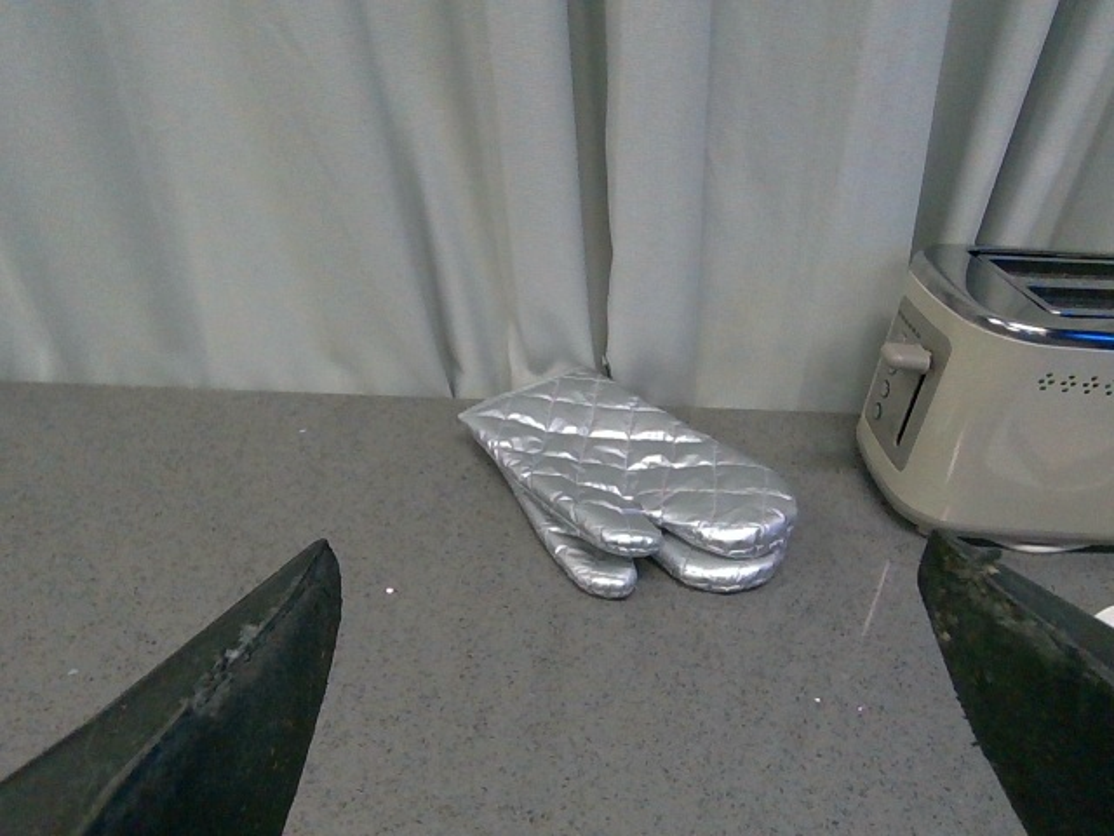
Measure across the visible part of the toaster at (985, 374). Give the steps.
Real size ≈ 22.0 cm
Edge pixels: (985, 249), (985, 537)
Size in the image = 537 - 249 = 288 px
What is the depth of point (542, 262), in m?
0.611
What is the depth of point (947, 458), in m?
0.489
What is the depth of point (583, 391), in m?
0.638
